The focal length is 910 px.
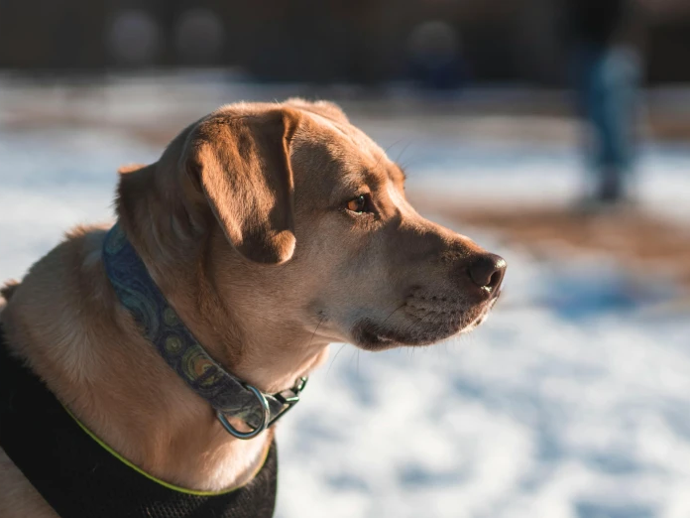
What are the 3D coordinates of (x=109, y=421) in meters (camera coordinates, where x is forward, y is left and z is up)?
(2.46, 0.63, -0.44)

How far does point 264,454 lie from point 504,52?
3235 centimetres

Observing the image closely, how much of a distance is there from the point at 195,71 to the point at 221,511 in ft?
142

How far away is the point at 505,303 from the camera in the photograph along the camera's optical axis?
661 centimetres

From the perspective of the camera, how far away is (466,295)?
8.96ft

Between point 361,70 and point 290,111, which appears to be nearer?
point 290,111

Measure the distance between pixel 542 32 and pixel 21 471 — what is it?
100 ft

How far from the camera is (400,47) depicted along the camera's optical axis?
35.7 metres

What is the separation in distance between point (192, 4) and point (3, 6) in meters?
9.43

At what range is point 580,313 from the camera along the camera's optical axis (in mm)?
6342

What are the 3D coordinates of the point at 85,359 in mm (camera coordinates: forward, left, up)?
(2493, 709, -275)

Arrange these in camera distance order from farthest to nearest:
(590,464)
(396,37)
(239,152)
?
(396,37) → (590,464) → (239,152)

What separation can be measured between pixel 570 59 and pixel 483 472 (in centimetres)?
795

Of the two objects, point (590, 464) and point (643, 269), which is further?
point (643, 269)

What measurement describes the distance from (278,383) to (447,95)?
28.0m

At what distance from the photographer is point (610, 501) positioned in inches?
150

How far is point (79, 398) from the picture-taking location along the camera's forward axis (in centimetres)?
246

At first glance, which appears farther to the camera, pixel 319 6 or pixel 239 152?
pixel 319 6

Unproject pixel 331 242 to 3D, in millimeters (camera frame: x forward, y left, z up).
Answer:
(2752, 40, 49)

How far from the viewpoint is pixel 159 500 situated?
2432 mm

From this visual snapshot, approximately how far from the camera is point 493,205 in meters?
10.8

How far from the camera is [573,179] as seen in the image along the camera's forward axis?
13.1 m

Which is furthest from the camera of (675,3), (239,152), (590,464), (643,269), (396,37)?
(396,37)
